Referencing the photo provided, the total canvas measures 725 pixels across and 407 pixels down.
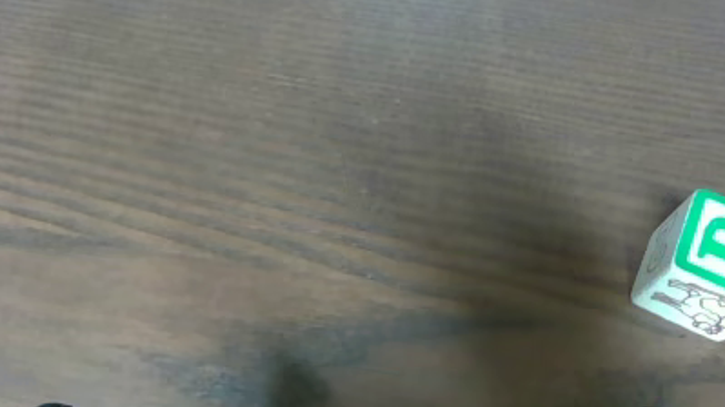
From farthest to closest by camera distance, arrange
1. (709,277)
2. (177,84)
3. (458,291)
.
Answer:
(177,84), (458,291), (709,277)

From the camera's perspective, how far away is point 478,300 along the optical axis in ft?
0.629

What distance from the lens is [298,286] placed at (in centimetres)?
19.4

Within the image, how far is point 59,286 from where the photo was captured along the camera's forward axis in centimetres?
19.3

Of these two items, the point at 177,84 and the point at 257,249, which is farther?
the point at 177,84

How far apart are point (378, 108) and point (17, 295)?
143 millimetres

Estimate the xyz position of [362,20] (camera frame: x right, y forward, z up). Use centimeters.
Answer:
(0.0, 24.9, 7.6)

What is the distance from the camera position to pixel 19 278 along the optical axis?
194 mm

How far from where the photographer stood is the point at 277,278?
195 mm

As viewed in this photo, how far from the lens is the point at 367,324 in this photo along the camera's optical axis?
0.188 m

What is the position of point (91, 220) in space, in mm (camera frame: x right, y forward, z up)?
(-95, 205, -6)

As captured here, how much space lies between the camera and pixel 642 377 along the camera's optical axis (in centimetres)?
18.0

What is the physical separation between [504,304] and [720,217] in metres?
0.067

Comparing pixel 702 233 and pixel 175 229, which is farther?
pixel 175 229

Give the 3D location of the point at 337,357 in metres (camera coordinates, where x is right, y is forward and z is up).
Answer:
(-0.008, 0.182, -0.048)

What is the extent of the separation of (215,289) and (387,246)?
0.059 meters

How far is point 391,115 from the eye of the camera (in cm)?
22.6

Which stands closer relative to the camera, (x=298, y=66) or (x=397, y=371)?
(x=397, y=371)

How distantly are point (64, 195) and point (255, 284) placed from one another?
7.9 cm

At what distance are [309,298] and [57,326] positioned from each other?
0.082 m

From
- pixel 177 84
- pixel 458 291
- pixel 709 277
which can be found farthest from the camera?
pixel 177 84

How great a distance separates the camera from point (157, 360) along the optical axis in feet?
0.595

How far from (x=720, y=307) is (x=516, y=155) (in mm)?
82
